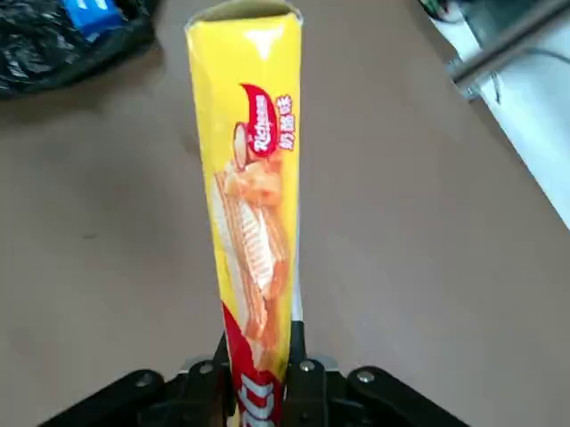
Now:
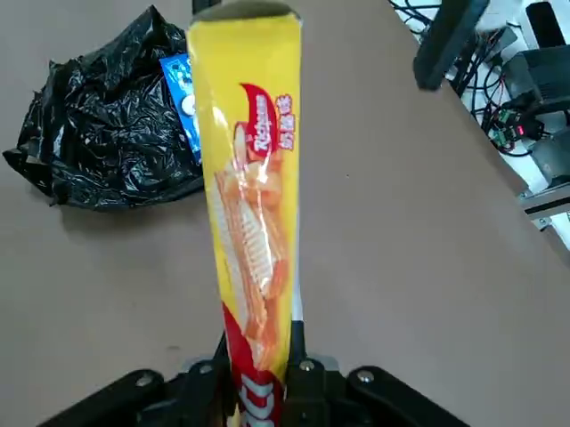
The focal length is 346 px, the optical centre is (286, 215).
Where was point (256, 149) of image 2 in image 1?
moved
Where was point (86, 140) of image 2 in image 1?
out of view
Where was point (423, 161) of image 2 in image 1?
[345, 31]
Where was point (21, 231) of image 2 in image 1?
out of view
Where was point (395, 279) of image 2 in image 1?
[314, 157]
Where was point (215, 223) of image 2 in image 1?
moved
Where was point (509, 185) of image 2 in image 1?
[439, 54]
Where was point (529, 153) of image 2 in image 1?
[464, 18]
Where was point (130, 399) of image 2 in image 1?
on the gripper
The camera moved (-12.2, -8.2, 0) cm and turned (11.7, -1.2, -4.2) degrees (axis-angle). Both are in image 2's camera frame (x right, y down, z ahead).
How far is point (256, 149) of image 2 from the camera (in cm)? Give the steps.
Same point in image 1: it moved, so can't triangulate
Depth ≈ 10.9 cm
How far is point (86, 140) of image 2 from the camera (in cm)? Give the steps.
Same point in image 1: out of view, so can't triangulate
Depth ≈ 56.0 cm
